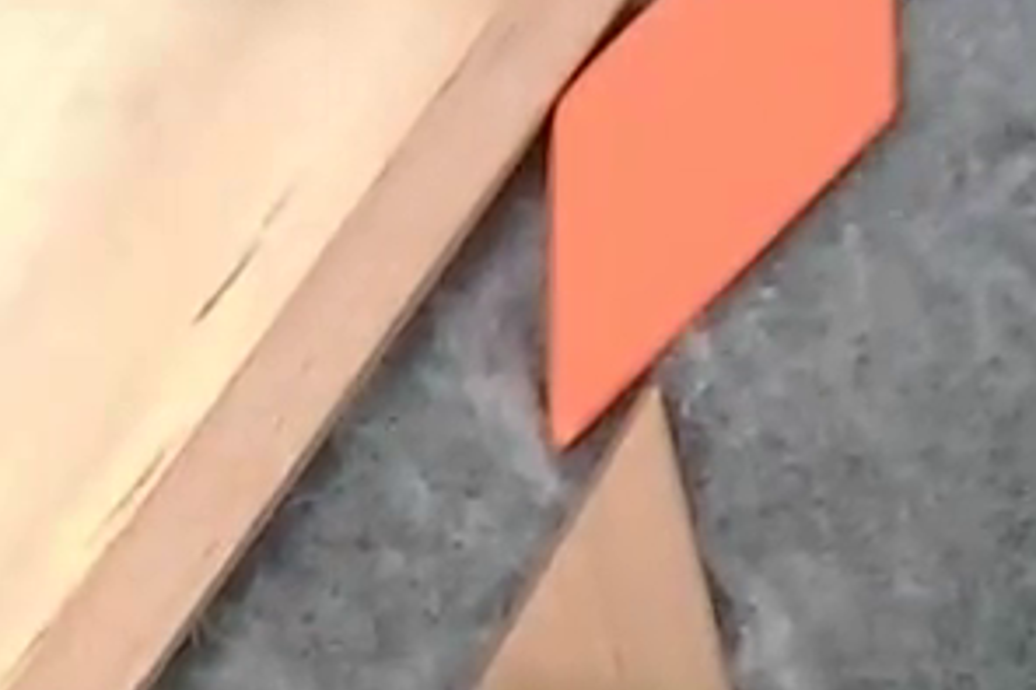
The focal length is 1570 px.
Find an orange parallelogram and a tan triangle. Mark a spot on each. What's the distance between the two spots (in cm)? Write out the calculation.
Orange parallelogram: at (722, 99), depth ≈ 15.6 cm
Tan triangle: at (635, 653), depth ≈ 15.2 cm
Gap in the image plane ≈ 5.5 cm
Depth gap = 15.6 - 15.2 = 0.4 cm
Total distance = √(gap in the image plane² + depth gap²) = √(5.5² + 0.4²) = 5.5 cm
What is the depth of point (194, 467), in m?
0.150
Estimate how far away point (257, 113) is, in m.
0.158
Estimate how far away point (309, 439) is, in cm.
15.0
